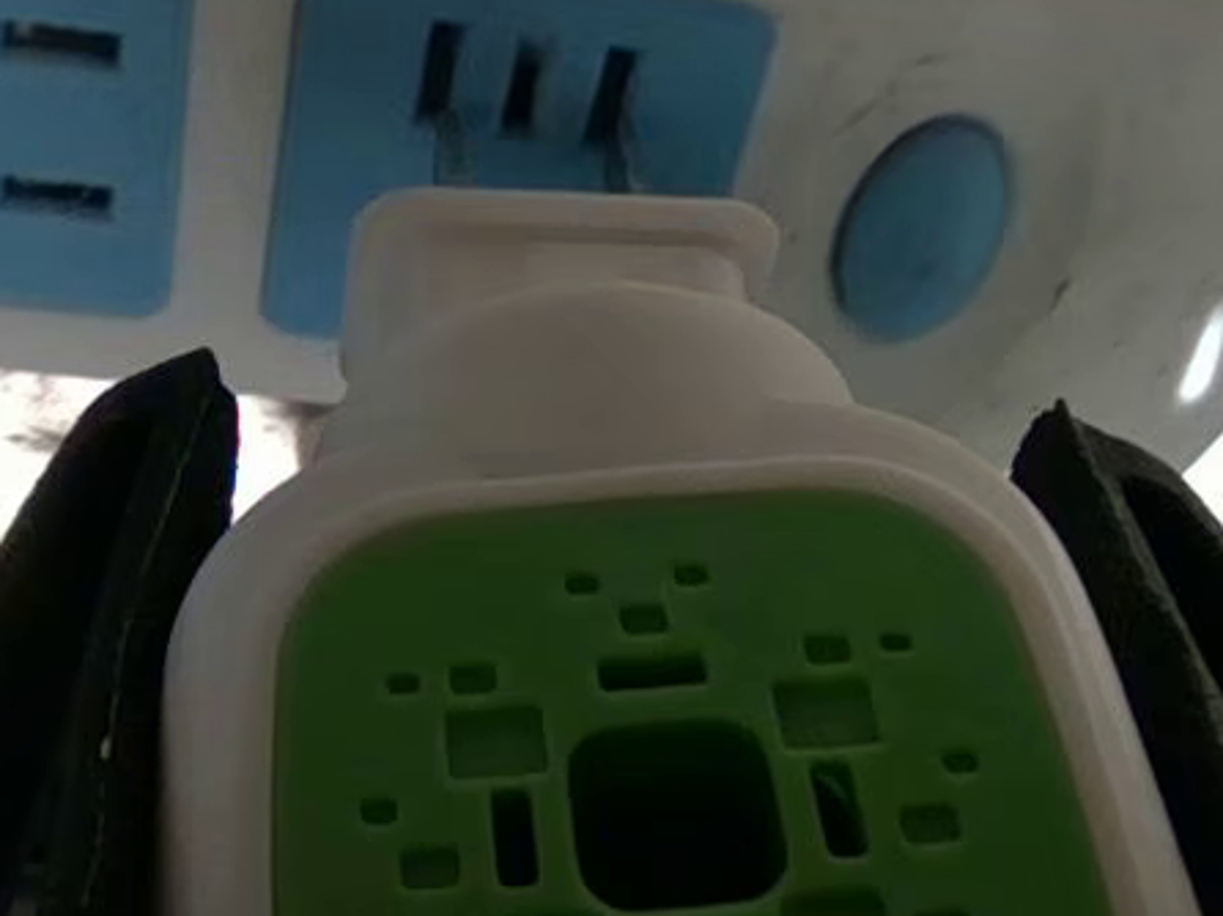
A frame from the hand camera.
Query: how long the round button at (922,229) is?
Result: 1.9 cm
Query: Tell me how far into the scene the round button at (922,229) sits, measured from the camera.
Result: 14.2 cm
